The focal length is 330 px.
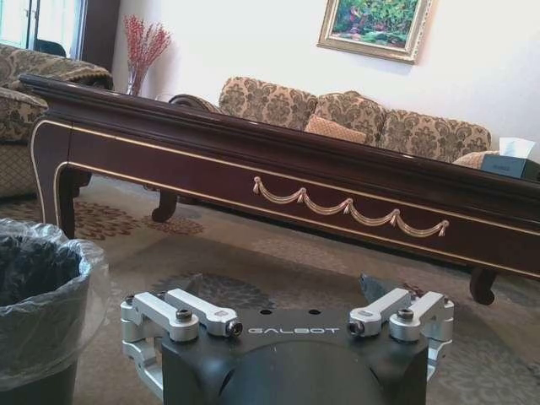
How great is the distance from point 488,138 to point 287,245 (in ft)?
5.877

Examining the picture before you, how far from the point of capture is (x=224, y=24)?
2.853 meters

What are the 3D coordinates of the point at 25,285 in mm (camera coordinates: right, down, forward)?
(-355, 119, 485)

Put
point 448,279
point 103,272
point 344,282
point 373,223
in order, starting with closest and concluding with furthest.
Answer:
point 103,272 → point 373,223 → point 344,282 → point 448,279

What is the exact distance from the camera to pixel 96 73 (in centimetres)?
159.2

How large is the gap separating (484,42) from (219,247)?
2662 millimetres

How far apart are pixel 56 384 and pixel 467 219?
802 millimetres

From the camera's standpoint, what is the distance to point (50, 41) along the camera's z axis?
277.5 cm

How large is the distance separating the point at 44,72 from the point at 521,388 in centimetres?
212.2

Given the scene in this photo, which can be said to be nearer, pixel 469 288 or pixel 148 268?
pixel 148 268

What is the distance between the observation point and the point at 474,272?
1.483m

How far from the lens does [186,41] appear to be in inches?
114.93

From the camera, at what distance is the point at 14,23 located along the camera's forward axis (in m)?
2.743

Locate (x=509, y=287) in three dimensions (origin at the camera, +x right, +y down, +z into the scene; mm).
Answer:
(1342, 453, 1802)

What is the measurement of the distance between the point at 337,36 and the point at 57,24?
232.9 centimetres

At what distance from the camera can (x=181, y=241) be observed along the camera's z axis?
55.18 inches

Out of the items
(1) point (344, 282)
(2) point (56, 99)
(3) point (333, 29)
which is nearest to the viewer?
(2) point (56, 99)

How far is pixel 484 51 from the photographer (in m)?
2.575

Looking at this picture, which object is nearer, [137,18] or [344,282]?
[344,282]

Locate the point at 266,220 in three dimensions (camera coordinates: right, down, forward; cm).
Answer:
(0.4, 9.7, 207.0)

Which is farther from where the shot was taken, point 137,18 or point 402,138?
point 137,18

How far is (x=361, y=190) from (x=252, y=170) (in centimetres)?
25.9

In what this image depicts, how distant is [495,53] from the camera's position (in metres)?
2.565
